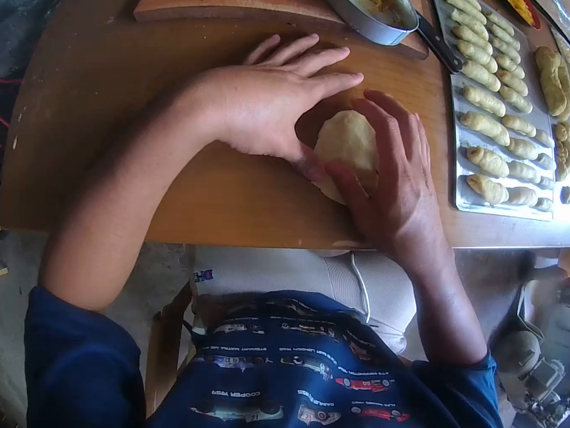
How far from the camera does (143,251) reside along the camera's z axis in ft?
3.386

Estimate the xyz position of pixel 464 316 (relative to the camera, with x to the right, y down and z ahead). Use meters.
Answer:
(0.209, 0.120, 0.238)

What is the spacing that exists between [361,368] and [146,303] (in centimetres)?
105.8

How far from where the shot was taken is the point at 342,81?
226 millimetres

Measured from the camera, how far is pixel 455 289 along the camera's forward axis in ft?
0.727

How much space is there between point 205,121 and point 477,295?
1.727m

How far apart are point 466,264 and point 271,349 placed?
1406 millimetres

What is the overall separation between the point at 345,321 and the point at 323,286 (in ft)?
0.465

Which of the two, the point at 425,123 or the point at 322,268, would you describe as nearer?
the point at 425,123

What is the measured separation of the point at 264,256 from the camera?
480 millimetres

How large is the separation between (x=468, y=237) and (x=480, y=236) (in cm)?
2.8

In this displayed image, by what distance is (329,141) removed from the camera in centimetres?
25.6

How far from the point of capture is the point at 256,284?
43.8 cm

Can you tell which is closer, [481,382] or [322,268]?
[481,382]

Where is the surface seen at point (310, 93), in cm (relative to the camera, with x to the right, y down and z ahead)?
(1.9, -10.1, 20.0)

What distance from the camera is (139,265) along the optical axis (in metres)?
1.024

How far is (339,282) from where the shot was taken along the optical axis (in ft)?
1.558

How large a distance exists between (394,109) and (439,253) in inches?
5.51

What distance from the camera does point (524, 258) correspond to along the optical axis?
1.283 metres

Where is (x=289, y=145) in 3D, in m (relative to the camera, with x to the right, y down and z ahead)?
(0.003, -0.054, 0.203)
